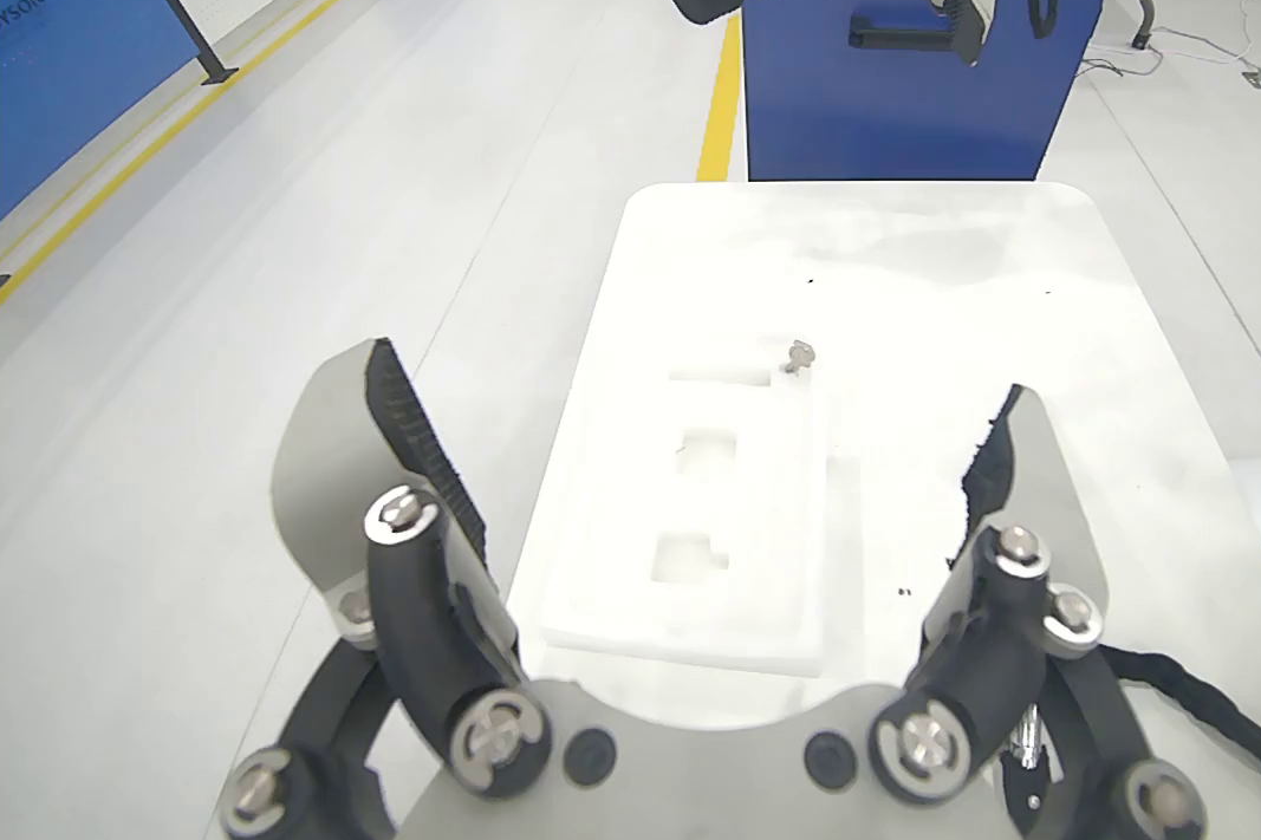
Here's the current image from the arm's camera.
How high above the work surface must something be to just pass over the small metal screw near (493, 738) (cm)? 38.1 cm
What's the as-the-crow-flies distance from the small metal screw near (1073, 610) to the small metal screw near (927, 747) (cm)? 3.4 cm
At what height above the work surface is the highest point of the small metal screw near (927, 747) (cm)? 37.7 cm
